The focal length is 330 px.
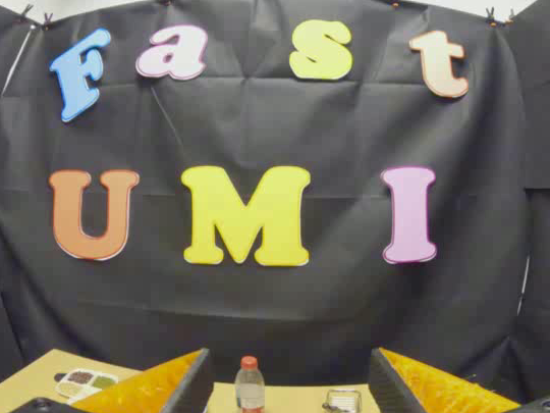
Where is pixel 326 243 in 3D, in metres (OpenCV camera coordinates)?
(0.142, 0.117, 0.899)

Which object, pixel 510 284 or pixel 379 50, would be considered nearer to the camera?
pixel 510 284

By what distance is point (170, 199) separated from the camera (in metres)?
0.916

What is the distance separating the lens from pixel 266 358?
35.02 inches

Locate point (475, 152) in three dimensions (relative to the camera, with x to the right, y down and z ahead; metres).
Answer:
(0.608, -0.192, 0.856)

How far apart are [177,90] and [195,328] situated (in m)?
0.820

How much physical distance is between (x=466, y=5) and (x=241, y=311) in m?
1.519

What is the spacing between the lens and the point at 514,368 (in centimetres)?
70.8

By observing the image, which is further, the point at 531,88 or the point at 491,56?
the point at 491,56

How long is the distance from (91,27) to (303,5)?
0.783m

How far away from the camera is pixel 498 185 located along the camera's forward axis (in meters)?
0.824

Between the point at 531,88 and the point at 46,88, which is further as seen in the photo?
the point at 46,88

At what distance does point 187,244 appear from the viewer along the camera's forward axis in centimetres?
91.6

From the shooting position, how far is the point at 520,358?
700 mm

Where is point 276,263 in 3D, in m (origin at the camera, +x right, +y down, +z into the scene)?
(0.003, 0.182, 0.905)

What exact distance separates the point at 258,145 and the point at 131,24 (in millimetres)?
709

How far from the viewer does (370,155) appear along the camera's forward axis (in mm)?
898

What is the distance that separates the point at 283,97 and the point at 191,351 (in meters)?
0.915

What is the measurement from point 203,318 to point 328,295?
37.5cm

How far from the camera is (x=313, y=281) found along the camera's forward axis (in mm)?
896

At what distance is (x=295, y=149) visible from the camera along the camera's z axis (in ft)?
2.988
